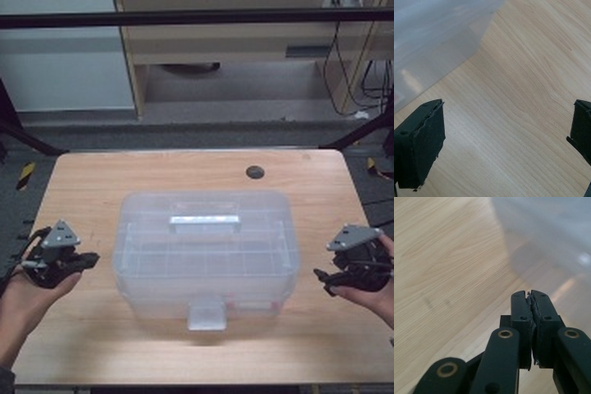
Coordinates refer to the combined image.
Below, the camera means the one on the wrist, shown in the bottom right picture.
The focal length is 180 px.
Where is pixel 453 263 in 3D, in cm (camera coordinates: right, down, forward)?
(-5.7, -4.7, 27.0)

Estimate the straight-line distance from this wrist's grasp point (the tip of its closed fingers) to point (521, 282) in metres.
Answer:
0.130

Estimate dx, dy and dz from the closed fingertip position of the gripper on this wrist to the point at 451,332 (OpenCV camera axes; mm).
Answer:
(-70, 38, 114)

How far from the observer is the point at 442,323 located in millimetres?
232

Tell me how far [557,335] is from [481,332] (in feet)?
0.512

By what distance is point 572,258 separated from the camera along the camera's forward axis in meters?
0.241

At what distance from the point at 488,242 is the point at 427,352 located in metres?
0.176

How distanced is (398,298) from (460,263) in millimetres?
97

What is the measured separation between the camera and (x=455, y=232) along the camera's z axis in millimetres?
296

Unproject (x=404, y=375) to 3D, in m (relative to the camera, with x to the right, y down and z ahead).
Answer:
(-0.100, 0.091, 0.213)

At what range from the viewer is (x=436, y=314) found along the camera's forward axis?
0.785 feet

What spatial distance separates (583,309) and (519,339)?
0.173 meters

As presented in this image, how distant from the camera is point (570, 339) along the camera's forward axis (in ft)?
0.217

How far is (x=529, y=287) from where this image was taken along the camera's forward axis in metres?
0.234

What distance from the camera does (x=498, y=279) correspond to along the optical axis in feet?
0.807

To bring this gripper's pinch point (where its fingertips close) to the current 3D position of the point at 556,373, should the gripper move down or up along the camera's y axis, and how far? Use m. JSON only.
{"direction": "down", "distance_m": 0.026}

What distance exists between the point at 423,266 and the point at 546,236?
19.1 cm

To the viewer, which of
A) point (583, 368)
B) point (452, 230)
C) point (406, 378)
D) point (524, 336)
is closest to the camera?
point (583, 368)

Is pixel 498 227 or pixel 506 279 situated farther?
pixel 498 227

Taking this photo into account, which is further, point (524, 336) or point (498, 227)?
point (498, 227)

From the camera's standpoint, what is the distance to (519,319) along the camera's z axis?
0.267ft

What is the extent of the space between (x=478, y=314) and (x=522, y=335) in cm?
15.2

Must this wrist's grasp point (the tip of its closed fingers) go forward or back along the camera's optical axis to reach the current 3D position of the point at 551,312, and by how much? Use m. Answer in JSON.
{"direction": "back", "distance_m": 0.029}

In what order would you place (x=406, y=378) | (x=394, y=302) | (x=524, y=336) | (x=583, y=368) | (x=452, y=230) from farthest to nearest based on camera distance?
(x=452, y=230), (x=394, y=302), (x=406, y=378), (x=524, y=336), (x=583, y=368)

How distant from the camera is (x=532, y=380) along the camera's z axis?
0.622 feet

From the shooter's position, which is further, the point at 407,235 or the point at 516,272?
the point at 407,235

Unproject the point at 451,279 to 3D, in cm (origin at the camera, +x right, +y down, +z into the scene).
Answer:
(-5.6, -2.3, 25.8)
